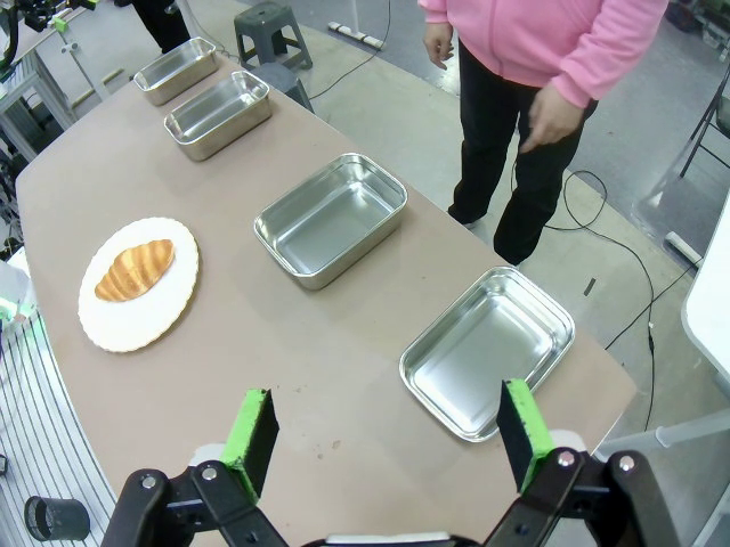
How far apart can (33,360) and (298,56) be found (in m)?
2.159

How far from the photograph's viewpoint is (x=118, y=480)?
0.428m

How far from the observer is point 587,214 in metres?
1.584

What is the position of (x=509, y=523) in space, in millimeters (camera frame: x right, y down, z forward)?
(30, 51, 72)

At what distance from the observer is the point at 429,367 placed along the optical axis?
46.7 centimetres

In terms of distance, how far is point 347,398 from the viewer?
0.461 m

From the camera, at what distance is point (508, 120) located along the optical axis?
103.7 centimetres

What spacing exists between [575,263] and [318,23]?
2.318 metres

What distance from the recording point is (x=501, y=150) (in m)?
1.200

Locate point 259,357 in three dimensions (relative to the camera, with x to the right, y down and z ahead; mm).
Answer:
(-131, 93, 492)

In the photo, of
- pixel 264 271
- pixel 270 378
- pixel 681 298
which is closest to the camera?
pixel 270 378

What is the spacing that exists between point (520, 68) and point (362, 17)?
7.365 feet

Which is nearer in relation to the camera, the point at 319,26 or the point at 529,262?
the point at 529,262

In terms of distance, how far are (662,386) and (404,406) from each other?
1.350 m

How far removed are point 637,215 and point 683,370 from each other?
0.724 m

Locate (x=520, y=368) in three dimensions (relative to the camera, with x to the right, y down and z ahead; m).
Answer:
(0.183, 0.102, 0.455)

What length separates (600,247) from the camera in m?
1.511

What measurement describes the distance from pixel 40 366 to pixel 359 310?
2.346 feet

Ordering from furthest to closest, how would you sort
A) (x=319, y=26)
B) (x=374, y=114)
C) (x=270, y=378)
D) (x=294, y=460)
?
(x=319, y=26)
(x=374, y=114)
(x=270, y=378)
(x=294, y=460)

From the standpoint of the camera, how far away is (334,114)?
6.661 ft

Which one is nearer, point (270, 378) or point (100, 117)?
point (270, 378)

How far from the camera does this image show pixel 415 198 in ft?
1.895

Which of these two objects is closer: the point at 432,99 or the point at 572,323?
the point at 572,323
